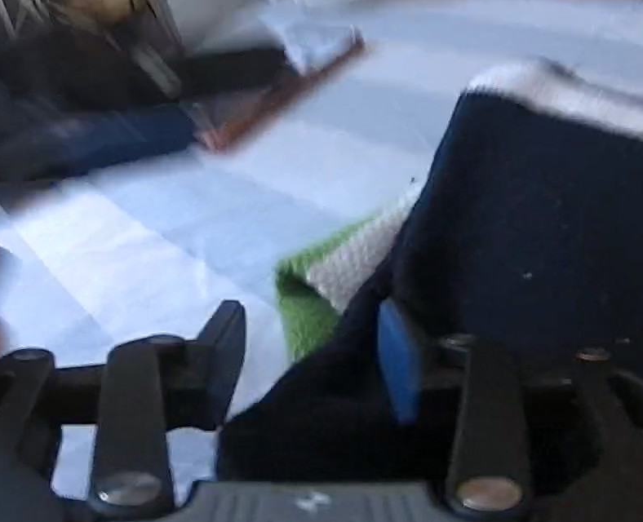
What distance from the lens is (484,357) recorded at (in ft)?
0.300

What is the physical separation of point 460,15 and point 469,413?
415 mm

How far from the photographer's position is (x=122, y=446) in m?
0.069

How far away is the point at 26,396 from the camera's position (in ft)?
0.254

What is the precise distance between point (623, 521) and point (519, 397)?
3.0 centimetres

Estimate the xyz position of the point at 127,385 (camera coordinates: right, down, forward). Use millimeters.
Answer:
(-28, 18, 83)

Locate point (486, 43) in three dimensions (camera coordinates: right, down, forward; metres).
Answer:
(0.114, -0.148, 0.389)

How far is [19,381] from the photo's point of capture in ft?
0.267

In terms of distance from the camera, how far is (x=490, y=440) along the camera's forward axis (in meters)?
0.070

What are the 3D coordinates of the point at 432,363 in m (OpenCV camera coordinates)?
(0.018, 0.017, 0.095)

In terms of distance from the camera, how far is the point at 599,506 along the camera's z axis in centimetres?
5.5

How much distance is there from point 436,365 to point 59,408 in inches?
2.32

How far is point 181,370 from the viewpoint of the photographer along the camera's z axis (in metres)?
0.096

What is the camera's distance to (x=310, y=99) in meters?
0.396

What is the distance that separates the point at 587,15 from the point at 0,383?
1.386 feet

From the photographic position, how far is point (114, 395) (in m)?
0.080
